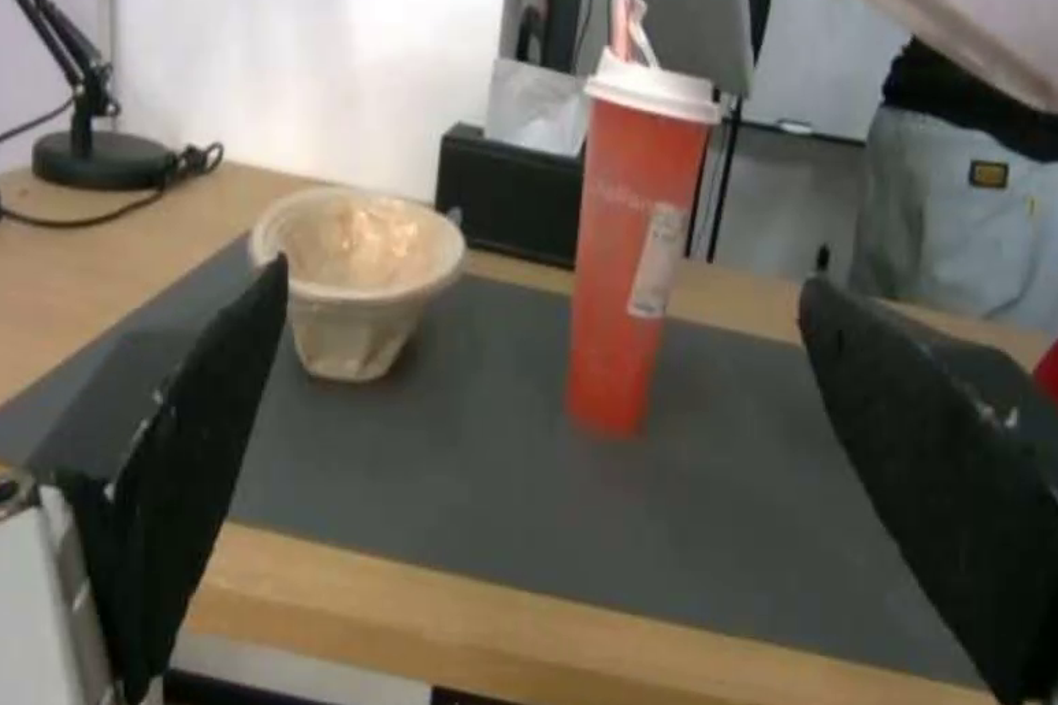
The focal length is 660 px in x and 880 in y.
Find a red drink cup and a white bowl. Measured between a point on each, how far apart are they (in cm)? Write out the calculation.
Red drink cup: at (653, 117), depth ≈ 40.3 cm
White bowl: at (370, 258), depth ≈ 56.3 cm
Offset across the image ≈ 20.9 cm
Depth offset = 56.3 − 40.3 = 16.0 cm
Total distance = √(offset across the image² + depth offset²) = √(20.9² + 16.0²) = 26.3 cm
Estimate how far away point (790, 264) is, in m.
2.912
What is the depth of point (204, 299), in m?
0.534
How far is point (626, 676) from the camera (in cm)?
29.0
